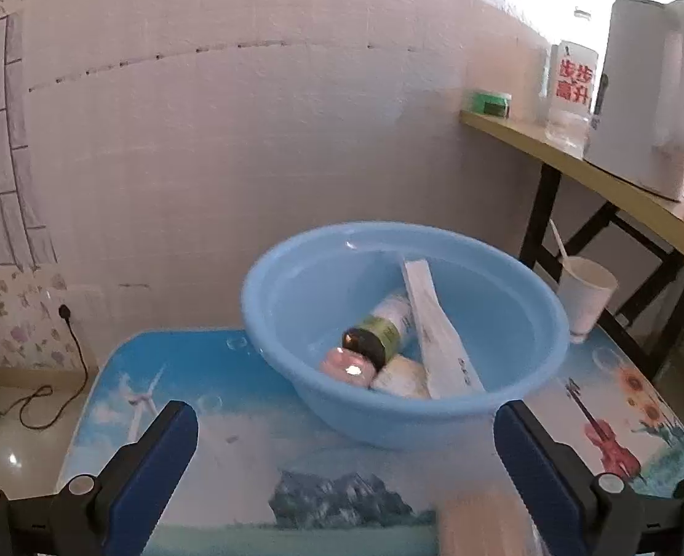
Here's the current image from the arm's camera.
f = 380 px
- depth of the spot at pixel (590, 396)
I need it in mm. Answer in a sentence.
- I'd say 308 mm.
- Is the spot at pixel (502, 415) more in the foreground than the spot at pixel (331, 329)?
- yes
- I want to know how far the spot at pixel (365, 402) is from the camera. I need it in mm. Tell me briefly.
- Somewhere near 185 mm.
- Give me the range from the camera to the spot at pixel (594, 369). I need it in mm. Tell me briefly.
- Maybe 343 mm.
- I'm wondering how far the spot at pixel (347, 335) is from the spot at pixel (365, 402). I need it in mm. Tell me briefly.
- About 134 mm, straight-line.
- Find the real distance, not the image one, between the spot at pixel (331, 329) and the spot at pixel (393, 324). I need it in mm. Tell me briefly.
- Close to 67 mm.
